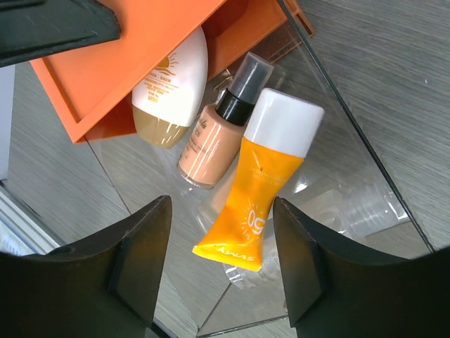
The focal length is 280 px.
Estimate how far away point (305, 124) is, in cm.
14.3
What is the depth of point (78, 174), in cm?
42.9
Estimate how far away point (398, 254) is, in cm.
25.4
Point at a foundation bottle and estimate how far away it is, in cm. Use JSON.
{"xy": [213, 146], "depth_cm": 18.1}
